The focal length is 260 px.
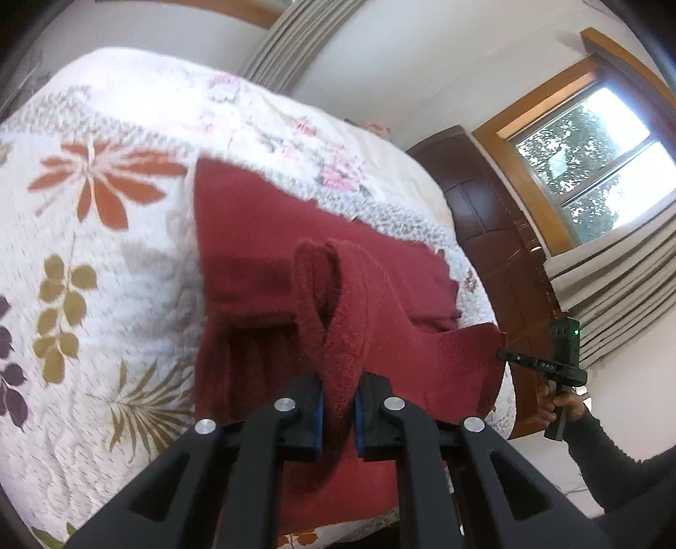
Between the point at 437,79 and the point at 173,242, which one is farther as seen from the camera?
the point at 437,79

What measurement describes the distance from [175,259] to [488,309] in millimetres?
773

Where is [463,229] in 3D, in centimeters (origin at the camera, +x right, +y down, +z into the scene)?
(65.2, -30.2, 120.3)

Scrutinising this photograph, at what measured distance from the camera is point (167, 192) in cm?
19.5

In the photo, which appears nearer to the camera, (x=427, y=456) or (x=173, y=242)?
(x=427, y=456)

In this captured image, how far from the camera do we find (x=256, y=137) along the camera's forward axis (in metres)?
0.688

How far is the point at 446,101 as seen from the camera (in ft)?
4.665

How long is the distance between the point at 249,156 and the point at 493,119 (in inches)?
59.93

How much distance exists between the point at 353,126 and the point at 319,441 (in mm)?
1338

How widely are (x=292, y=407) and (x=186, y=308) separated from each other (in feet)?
0.499

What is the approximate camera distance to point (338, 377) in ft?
0.321

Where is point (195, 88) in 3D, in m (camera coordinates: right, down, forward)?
(-0.496, -0.693, 0.597)

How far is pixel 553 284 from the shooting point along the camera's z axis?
2.693 feet

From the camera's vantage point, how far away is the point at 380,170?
3.339ft

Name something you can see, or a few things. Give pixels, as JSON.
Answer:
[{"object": "quilted bed", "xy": [97, 253]}]

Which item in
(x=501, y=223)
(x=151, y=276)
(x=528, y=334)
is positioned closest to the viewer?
(x=151, y=276)

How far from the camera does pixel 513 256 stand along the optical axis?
1.026 meters

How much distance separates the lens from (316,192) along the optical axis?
52.8cm
